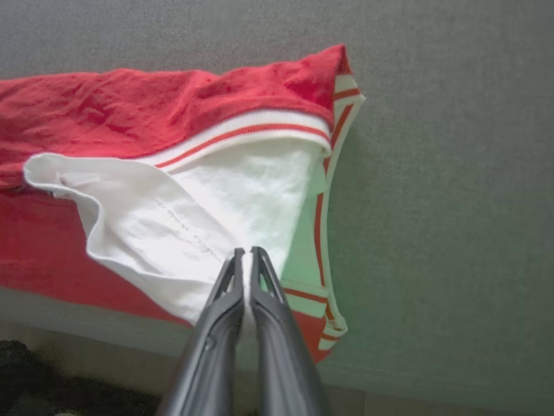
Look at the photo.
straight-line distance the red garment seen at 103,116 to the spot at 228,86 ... 84 millimetres
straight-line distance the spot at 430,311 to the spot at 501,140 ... 103 millimetres
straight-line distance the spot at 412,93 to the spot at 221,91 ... 111 millimetres
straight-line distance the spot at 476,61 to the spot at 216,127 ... 158 millimetres
